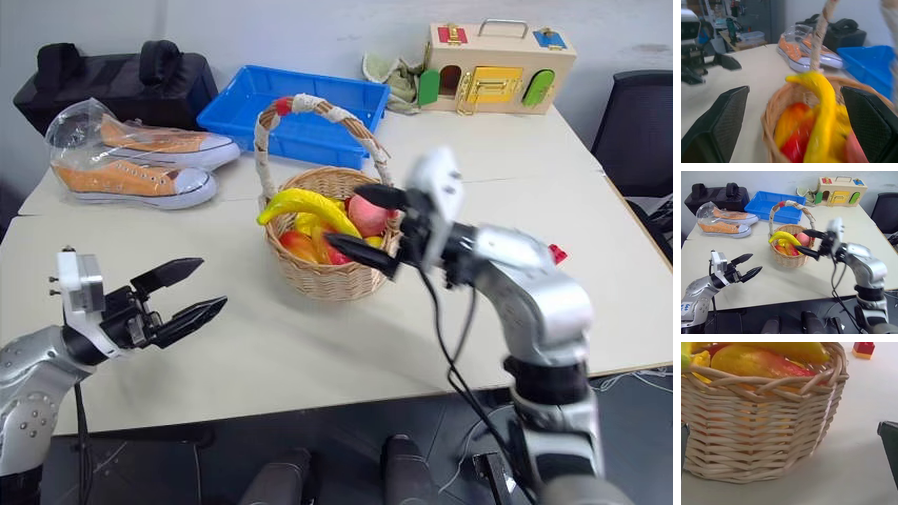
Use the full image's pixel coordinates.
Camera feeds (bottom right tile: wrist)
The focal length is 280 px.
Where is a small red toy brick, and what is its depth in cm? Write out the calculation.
Location: (863, 347)
Edges: (853, 345), (873, 350)
Size in pixels = sqrt((873 - 853)^2 + (350 - 345)^2) = 21 px
Actual size: about 4.1 cm
Depth = focal length * actual size / size in pixels = 280 * 4.1 / 21 = 54.7 cm
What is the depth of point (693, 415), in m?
0.197
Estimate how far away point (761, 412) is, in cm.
19.2
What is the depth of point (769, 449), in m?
0.213
